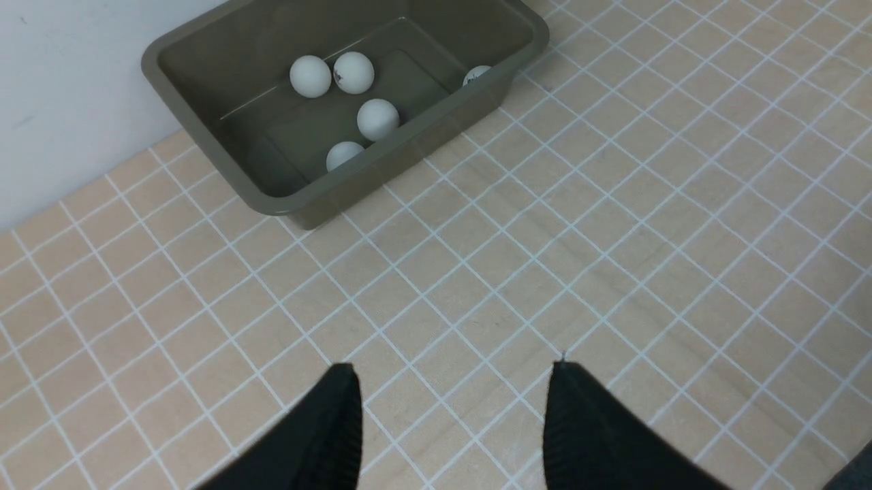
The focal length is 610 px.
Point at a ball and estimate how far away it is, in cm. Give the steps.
Location: (310, 70)
Edge pixels: (310, 55), (310, 97)
Size in the image = 97 - 55 = 42 px
Physical size ~ 4.0 cm
Depth = focal length * physical size / size in the image = 610 * 4.0 / 42 = 58.1 cm
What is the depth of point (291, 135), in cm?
61.1
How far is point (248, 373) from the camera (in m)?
0.501
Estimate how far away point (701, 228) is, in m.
0.542
